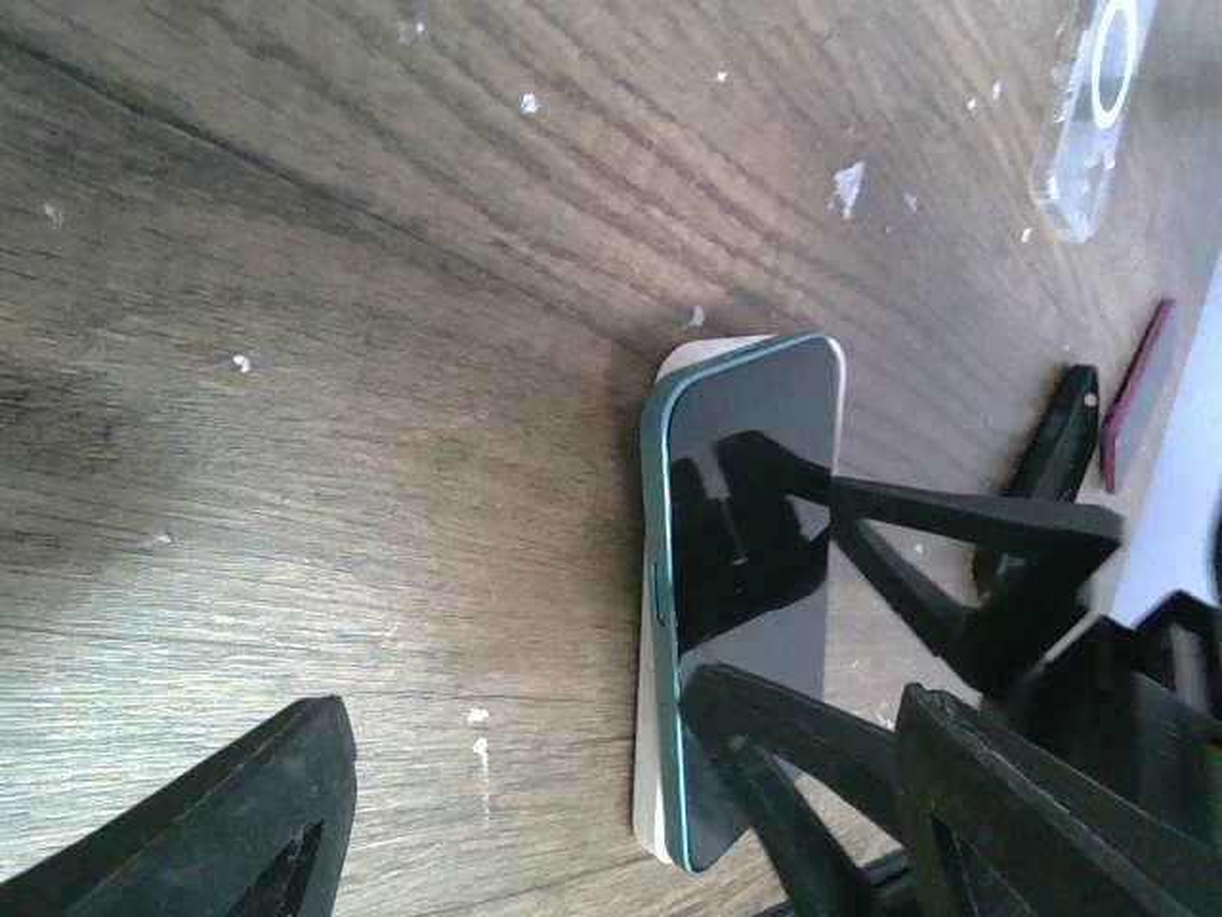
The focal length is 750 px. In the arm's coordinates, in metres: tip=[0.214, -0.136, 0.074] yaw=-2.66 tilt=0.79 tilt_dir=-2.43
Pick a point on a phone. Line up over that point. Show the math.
Phone: pixel (736, 553)
Spot straight below the gripper: (373, 580)
Error right in the picture: about 0.089 m
Error up in the picture: about -0.016 m (measured in the arm's xy plane; from this camera angle, the point appears above the landing spot)
Picture right, in the arm's axes = (cos(yaw), sin(yaw)) = (cos(-2.66), sin(-2.66)) = (-0.886, -0.463)
Picture up, in the arm's axes = (-sin(yaw), cos(yaw)) = (0.463, -0.886)
Move = error right * picture right + error up * picture up = 0.089 * (-0.886, -0.463) + (-0.016) * (0.463, -0.886) = (-0.086, -0.027) m
New position = tip + move = (0.214, -0.136) + (-0.086, -0.027) = (0.128, -0.163) m
Distance to move = sqrt((-0.086)^2 + (-0.027)^2) = 0.090 m
Lined up before moving (within 0.02 m)? 0.090 >= 0.02, so no
